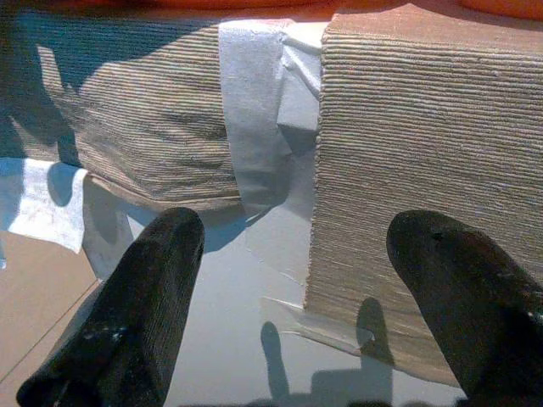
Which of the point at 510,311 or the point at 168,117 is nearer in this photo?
the point at 510,311

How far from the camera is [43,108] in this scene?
0.560ft

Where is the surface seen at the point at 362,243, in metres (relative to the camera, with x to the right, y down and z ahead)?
(0.042, 0.019, 0.151)

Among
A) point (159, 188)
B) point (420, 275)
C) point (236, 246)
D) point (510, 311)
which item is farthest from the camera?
point (236, 246)

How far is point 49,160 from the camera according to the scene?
19.9 centimetres

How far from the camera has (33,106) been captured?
0.173m

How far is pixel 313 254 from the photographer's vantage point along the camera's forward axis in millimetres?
172

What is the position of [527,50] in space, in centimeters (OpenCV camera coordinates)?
(7.0, -4.0, 9.2)

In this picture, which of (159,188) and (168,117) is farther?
(159,188)

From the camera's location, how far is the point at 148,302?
0.207 ft

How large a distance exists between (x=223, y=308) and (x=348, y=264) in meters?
0.132

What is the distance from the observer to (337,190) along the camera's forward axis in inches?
5.42

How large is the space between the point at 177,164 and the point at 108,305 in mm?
100

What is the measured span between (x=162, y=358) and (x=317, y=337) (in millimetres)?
182

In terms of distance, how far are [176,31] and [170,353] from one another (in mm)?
106

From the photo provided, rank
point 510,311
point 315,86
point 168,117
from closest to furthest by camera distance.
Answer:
point 510,311 < point 315,86 < point 168,117

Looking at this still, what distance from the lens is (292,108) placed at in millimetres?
124

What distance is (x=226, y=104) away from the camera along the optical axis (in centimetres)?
13.0

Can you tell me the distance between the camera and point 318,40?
0.109 metres

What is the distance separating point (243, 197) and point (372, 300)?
0.085m

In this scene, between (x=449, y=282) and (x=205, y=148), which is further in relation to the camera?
(x=205, y=148)

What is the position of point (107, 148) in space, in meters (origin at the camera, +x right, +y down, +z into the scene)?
(-0.078, -0.025, 0.167)

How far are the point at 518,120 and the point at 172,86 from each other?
116mm
